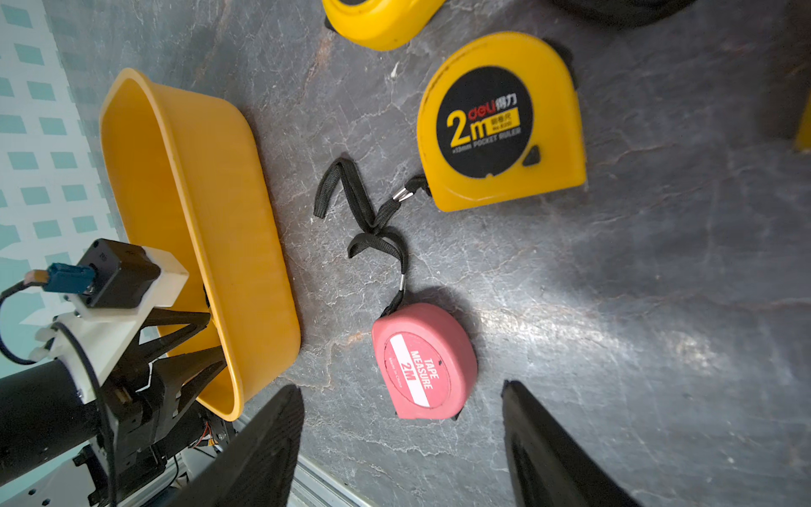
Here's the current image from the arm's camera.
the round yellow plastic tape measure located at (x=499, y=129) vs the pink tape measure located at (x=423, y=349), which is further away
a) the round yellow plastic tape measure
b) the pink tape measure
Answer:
b) the pink tape measure
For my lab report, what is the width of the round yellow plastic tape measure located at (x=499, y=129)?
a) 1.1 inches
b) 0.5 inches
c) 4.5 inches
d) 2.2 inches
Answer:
d) 2.2 inches
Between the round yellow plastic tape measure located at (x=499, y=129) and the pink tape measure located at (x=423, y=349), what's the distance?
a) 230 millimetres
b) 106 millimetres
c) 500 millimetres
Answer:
b) 106 millimetres
